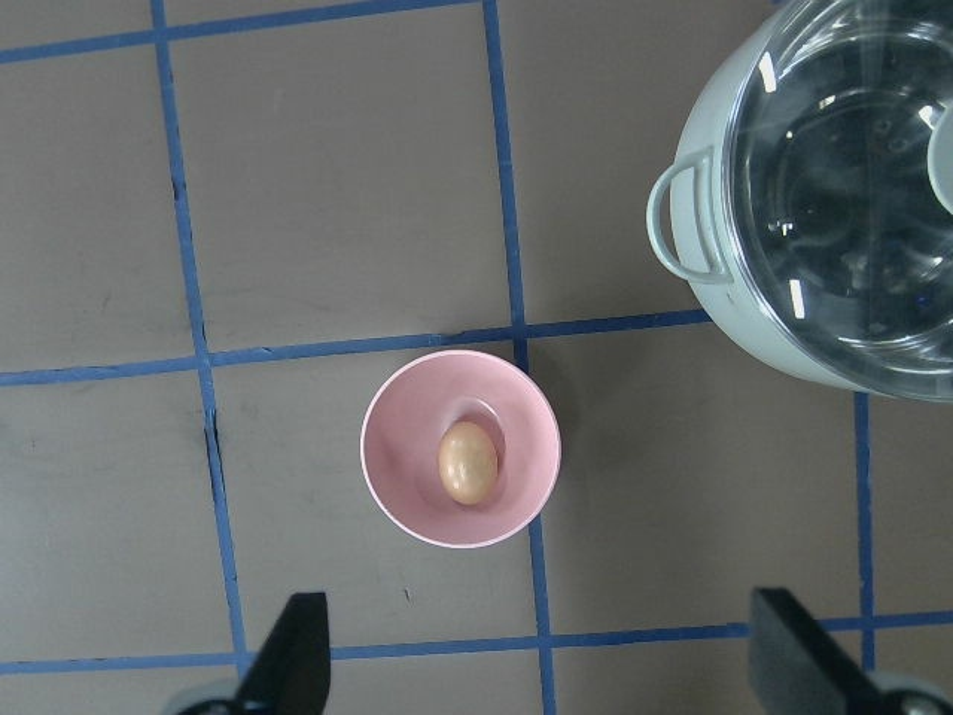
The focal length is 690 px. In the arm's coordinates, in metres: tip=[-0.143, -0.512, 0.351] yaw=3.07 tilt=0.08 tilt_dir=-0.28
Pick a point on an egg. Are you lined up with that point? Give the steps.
Egg: at (468, 465)
Where the gripper would land: (533, 403)
Gap right in the image ≈ -0.045 m
Gap up in the image ≈ -0.044 m
Image right, in the arm's axes = (cos(yaw), sin(yaw)) = (cos(3.07), sin(3.07)) = (-0.997, 0.072)
Image up, in the arm's axes = (-sin(yaw), cos(yaw)) = (-0.072, -0.997)
Move = gap right · image right + gap up · image up = -0.045 · (-0.997, 0.072) + (-0.044) · (-0.072, -0.997) = (0.048, 0.041) m
Goal = tip + move = (-0.143, -0.512) + (0.048, 0.041) = (-0.095, -0.471) m
Distance to move = √(0.048² + 0.041²) = 0.063 m
Lined up (within 0.02 m)? 0.063 ≥ 0.02, so no
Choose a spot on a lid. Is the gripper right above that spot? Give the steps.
Lid: at (839, 148)
Where the gripper would land: (533, 403)
Gap right in the image ≈ 0.193 m
Gap up in the image ≈ 0.162 m
Image right, in the arm's axes = (cos(yaw), sin(yaw)) = (cos(3.07), sin(3.07)) = (-0.997, 0.072)
Image up, in the arm's axes = (-sin(yaw), cos(yaw)) = (-0.072, -0.997)
Move = gap right · image right + gap up · image up = 0.193 · (-0.997, 0.072) + 0.162 · (-0.072, -0.997) = (-0.204, -0.148) m
Goal = tip + move = (-0.143, -0.512) + (-0.204, -0.148) = (-0.347, -0.660) m
Distance to move = √((-0.204)² + (-0.148)²) = 0.252 m
Lined up (within 0.02 m)? 0.252 ≥ 0.02, so no
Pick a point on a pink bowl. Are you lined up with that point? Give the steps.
Pink bowl: at (448, 386)
Where the gripper would land: (533, 403)
Gap right in the image ≈ -0.060 m
Gap up in the image ≈ 0.008 m
Image right, in the arm's axes = (cos(yaw), sin(yaw)) = (cos(3.07), sin(3.07)) = (-0.997, 0.072)
Image up, in the arm's axes = (-sin(yaw), cos(yaw)) = (-0.072, -0.997)
Move = gap right · image right + gap up · image up = -0.060 · (-0.997, 0.072) + 0.008 · (-0.072, -0.997) = (0.059, -0.012) m
Goal = tip + move = (-0.143, -0.512) + (0.059, -0.012) = (-0.084, -0.524) m
Distance to move = √(0.059² + (-0.012)²) = 0.060 m
Lined up (within 0.02 m)? 0.060 ≥ 0.02, so no
